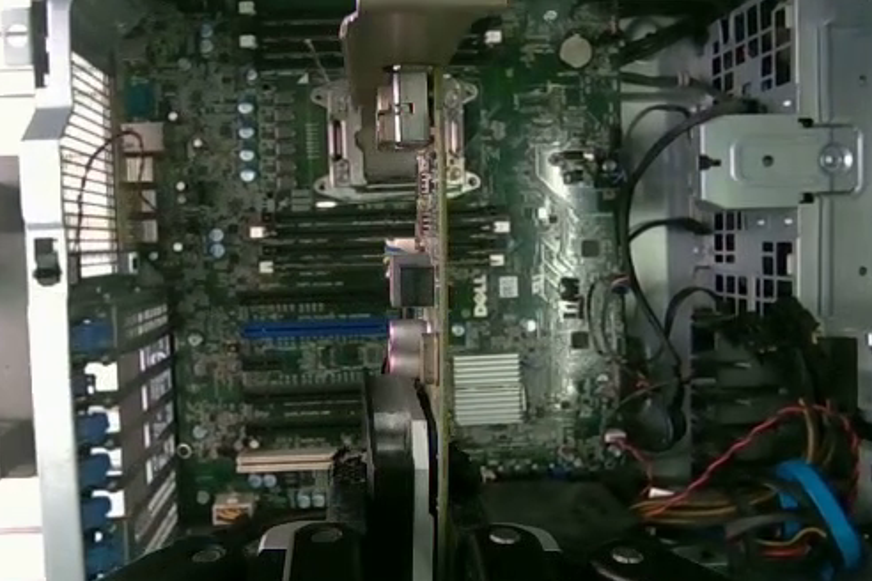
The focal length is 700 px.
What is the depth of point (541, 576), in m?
0.10
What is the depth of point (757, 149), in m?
0.36
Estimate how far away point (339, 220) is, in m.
0.43
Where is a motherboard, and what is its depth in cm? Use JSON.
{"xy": [284, 208], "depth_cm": 43.3}
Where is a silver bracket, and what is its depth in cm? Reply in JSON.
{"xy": [759, 160], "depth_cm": 36.1}
